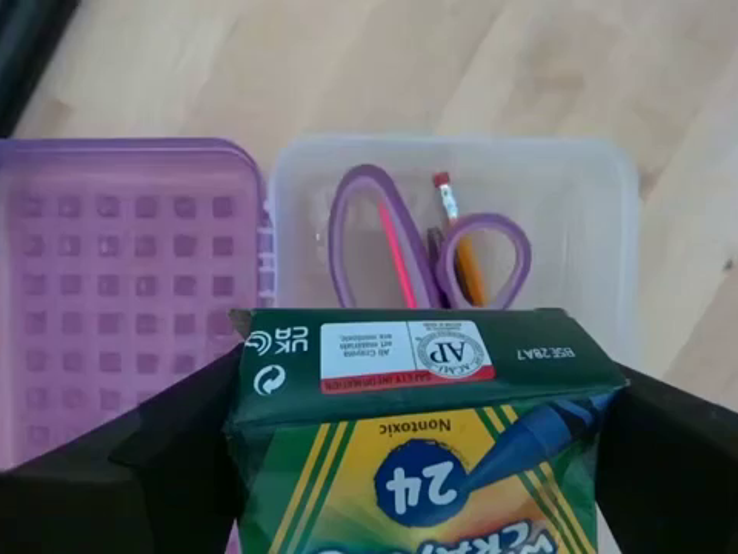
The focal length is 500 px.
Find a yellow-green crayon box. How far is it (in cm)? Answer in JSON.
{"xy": [423, 416], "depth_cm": 7.7}
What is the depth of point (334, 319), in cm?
9.4
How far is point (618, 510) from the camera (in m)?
0.08
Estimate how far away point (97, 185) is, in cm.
21.5
